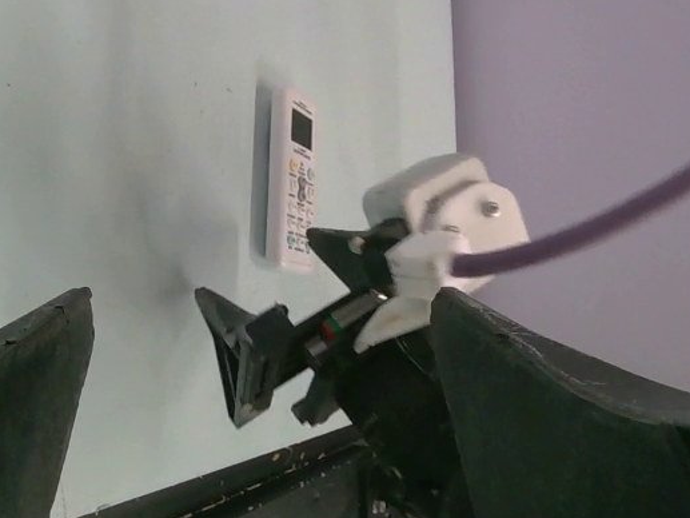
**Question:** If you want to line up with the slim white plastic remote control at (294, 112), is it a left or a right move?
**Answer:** Right, no doubt.

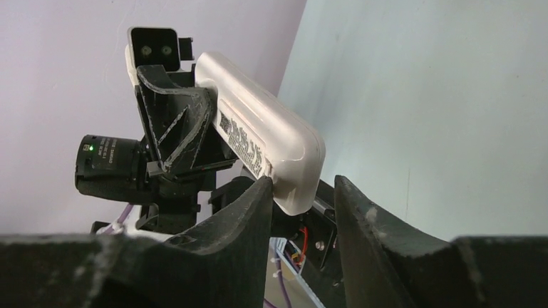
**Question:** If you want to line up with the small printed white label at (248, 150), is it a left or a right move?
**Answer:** Left, no doubt.

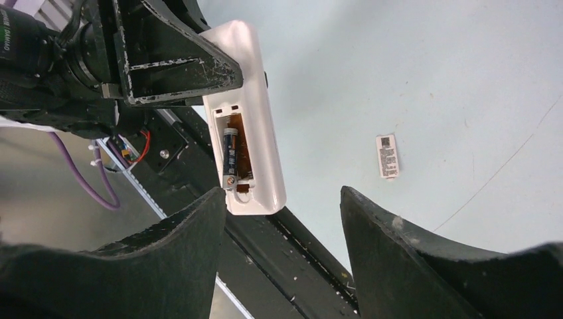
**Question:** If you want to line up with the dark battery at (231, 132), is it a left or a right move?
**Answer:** Left, no doubt.

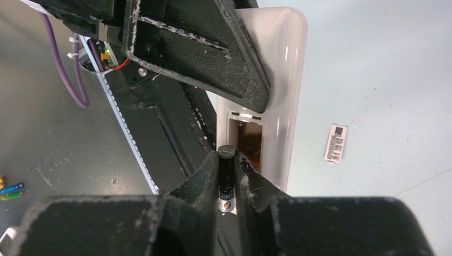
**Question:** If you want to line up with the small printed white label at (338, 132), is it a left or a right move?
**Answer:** Right, no doubt.

